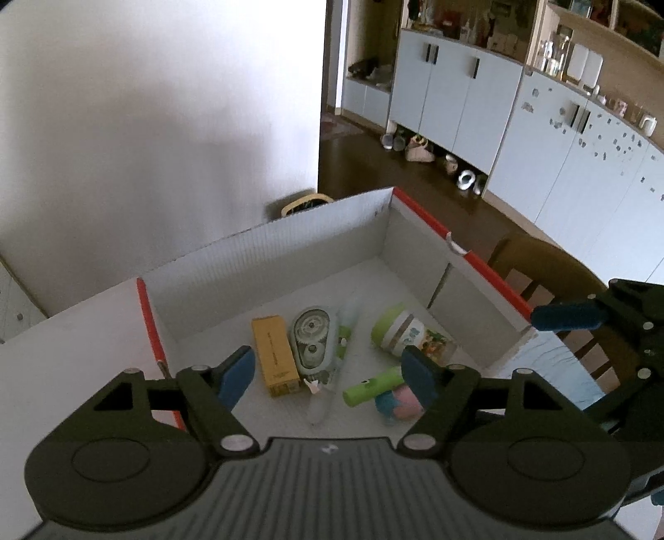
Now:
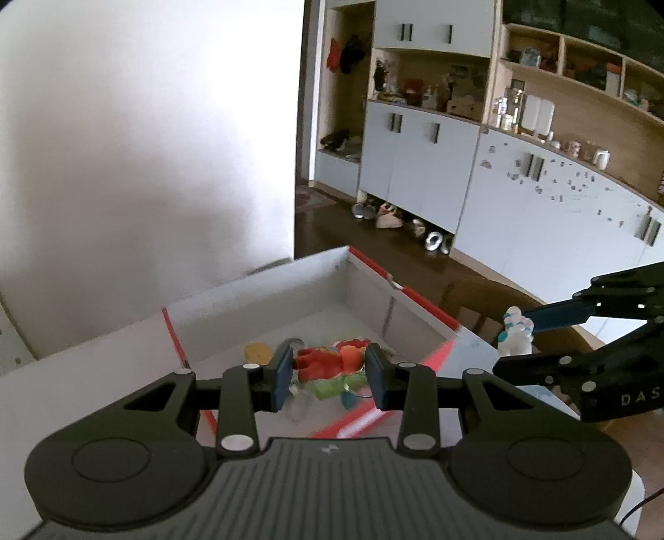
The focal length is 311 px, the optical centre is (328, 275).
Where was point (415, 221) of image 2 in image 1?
[448, 157]
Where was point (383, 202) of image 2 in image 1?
[414, 135]
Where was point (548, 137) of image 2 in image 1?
[594, 91]
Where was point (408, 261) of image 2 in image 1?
[438, 198]
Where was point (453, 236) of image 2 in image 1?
[487, 177]
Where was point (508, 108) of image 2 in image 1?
[554, 53]
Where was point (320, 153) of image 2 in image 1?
[348, 81]
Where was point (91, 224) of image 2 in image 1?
[92, 162]
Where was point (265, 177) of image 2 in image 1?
[288, 101]
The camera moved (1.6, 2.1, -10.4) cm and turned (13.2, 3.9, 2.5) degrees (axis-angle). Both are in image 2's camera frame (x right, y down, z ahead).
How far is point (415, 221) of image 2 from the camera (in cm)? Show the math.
Match in image 1: (448, 157)
Lens distortion: too large to triangulate
Depth by eye ≈ 221.9 cm
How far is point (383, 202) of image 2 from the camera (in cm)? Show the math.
Match in image 1: (414, 135)
Lens distortion: too large to triangulate
Depth by eye ≈ 250.3 cm
